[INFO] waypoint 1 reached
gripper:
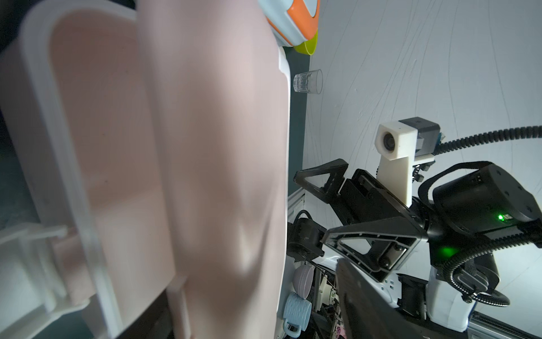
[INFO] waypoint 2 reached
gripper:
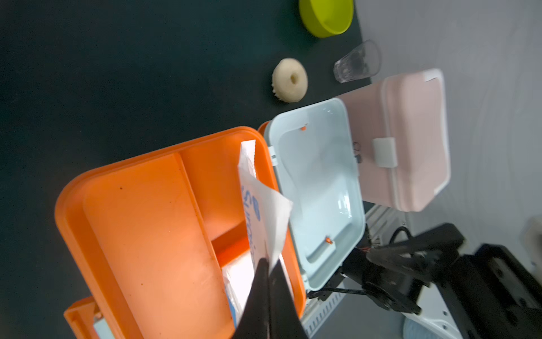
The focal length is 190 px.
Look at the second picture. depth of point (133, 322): 152 mm
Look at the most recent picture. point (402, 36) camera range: 439 mm
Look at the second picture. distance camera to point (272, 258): 85 mm
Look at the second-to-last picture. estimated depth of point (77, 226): 87 mm
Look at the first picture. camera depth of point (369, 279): 259 mm
